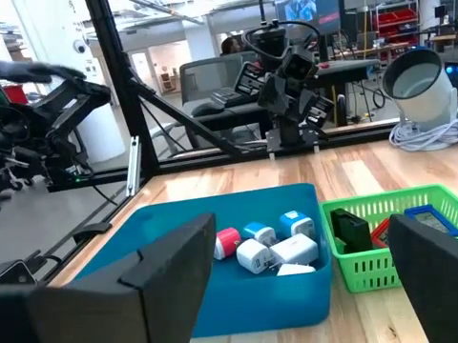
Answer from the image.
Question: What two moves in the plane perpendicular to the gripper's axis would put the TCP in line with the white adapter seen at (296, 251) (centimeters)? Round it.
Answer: right by 1 / down by 15

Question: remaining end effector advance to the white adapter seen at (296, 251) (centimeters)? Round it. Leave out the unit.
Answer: 21

